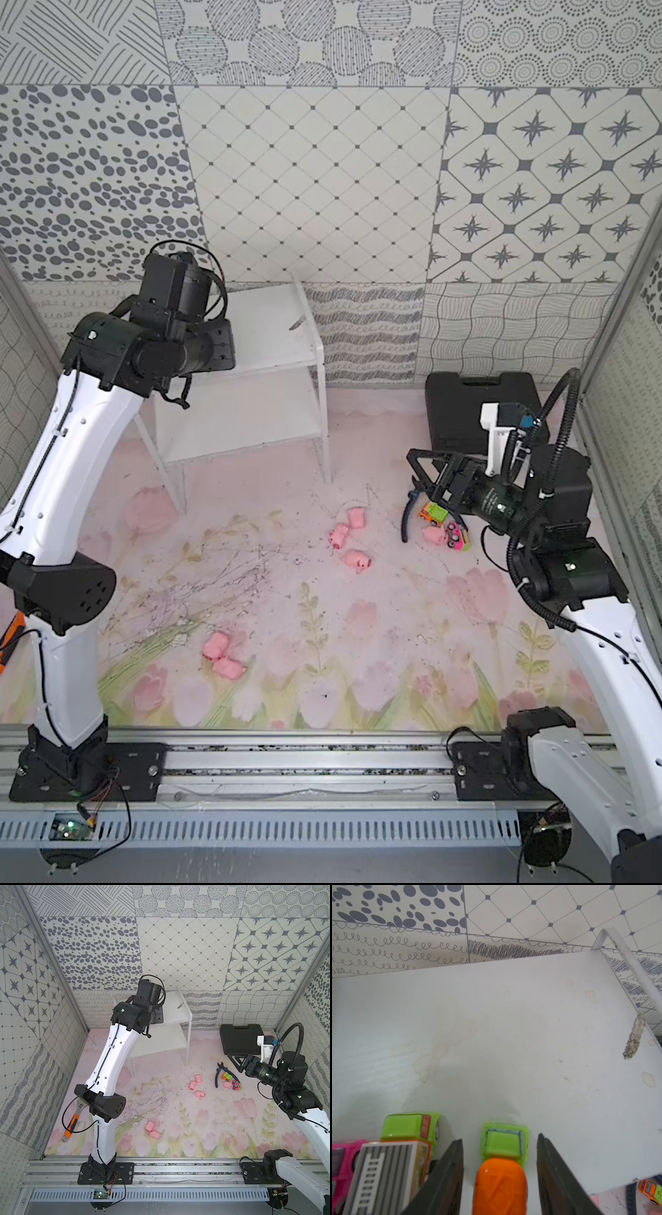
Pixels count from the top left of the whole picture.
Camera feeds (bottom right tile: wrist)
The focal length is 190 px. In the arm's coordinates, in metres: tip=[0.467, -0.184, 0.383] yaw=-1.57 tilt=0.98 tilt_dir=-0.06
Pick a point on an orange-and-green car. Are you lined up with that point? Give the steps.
Orange-and-green car: pixel (501, 1181)
Going straight down, the gripper lands at: (500, 1150)
Error right in the picture ≈ 0.000 m
Error up in the picture ≈ -0.012 m
Picture right, in the arm's axes = (cos(yaw), sin(yaw)) = (cos(-1.57), sin(-1.57)) = (0.001, -1.000)
Picture up, in the arm's axes = (-sin(yaw), cos(yaw)) = (1.000, 0.001)
Move = error right × picture right + error up × picture up = 0.000 × (0.001, -1.000) + (-0.012) × (1.000, 0.001) = (-0.012, 0.000) m
Target = tip + move = (0.467, -0.184) + (-0.012, 0.000) = (0.455, -0.184) m
Distance to move = √((-0.012)² + 0.000²) = 0.012 m
Lined up (within 0.02 m)? 0.012 < 0.02, so yes
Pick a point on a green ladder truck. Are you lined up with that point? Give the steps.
Green ladder truck: pixel (409, 1127)
Going straight down, the gripper lands at: (500, 1150)
Error right in the picture ≈ -0.048 m
Error up in the picture ≈ 0.010 m
Picture right, in the arm's axes = (cos(yaw), sin(yaw)) = (cos(-1.57), sin(-1.57)) = (0.001, -1.000)
Picture up, in the arm's axes = (-sin(yaw), cos(yaw)) = (1.000, 0.001)
Move = error right × picture right + error up × picture up = -0.048 × (0.001, -1.000) + 0.010 × (1.000, 0.001) = (0.010, 0.048) m
Target = tip + move = (0.467, -0.184) + (0.010, 0.048) = (0.477, -0.136) m
Distance to move = √(0.010² + 0.048²) = 0.049 m
Lined up (within 0.02 m)? 0.049 ≥ 0.02, so no
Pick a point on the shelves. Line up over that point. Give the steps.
Shelves: pixel (497, 1027)
Going straight down, the gripper lands at: (500, 1150)
Error right in the picture ≈ 0.000 m
Error up in the picture ≈ 0.088 m
Picture right, in the arm's axes = (cos(yaw), sin(yaw)) = (cos(-1.57), sin(-1.57)) = (0.001, -1.000)
Picture up, in the arm's axes = (-sin(yaw), cos(yaw)) = (1.000, 0.001)
Move = error right × picture right + error up × picture up = 0.000 × (0.001, -1.000) + 0.088 × (1.000, 0.001) = (0.088, 0.000) m
Target = tip + move = (0.467, -0.184) + (0.088, 0.000) = (0.555, -0.184) m
Distance to move = √(0.088² + 0.000²) = 0.088 m
Lined up to begin with (within 0.02 m)? 0.088 ≥ 0.02, so no
